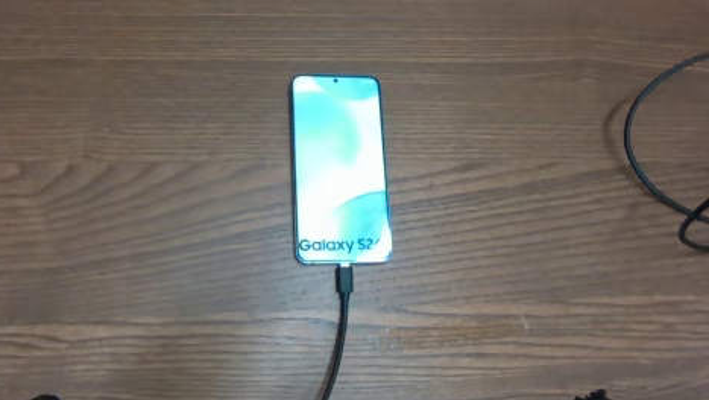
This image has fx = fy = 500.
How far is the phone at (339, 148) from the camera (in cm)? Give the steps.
Real size ≈ 15.8 cm
Endpoints: (337, 75), (344, 262)
Size in the image = √((344 − 337)² + (262 − 75)²) = 187 px
Depth = focal length × real size / size in the image = 500 × 15.8 / 187 = 42.2 cm
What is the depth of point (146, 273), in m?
0.369
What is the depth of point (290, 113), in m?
0.406
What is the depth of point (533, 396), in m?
0.386
